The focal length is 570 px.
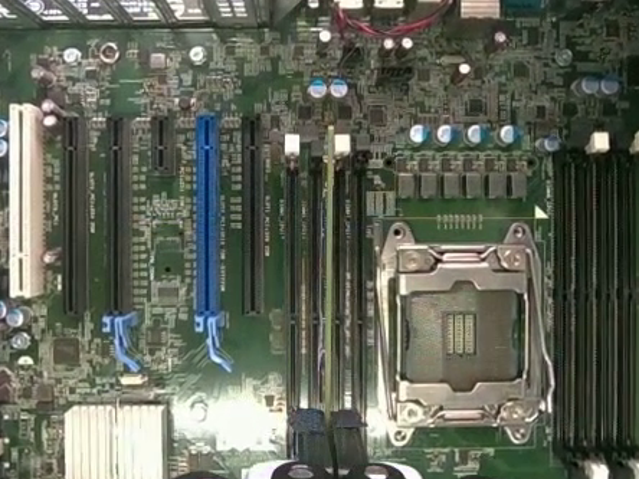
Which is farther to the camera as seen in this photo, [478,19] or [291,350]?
[291,350]

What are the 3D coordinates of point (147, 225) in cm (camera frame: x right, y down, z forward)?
(-8.0, -0.7, 25.9)

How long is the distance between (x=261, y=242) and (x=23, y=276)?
0.106 metres

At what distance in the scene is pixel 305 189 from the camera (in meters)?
0.260

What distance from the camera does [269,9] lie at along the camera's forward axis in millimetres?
248

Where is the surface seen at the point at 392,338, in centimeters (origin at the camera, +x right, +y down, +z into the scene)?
(3.3, 4.6, 26.4)

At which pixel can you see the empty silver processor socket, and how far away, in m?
[462, 324], 0.265 m

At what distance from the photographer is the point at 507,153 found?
26.5 centimetres

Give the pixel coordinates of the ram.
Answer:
(328, 282)

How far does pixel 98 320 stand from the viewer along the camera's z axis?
0.852ft

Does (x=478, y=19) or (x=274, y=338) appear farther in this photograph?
(x=274, y=338)

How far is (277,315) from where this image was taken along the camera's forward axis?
263 mm

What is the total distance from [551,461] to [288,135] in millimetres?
194

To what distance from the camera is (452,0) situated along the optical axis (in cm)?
23.9

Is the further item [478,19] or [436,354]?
[436,354]

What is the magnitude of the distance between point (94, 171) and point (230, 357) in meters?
0.107

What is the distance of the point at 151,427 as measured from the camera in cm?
25.7

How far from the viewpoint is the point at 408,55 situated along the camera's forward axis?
259 mm

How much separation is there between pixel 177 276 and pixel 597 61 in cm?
22.1
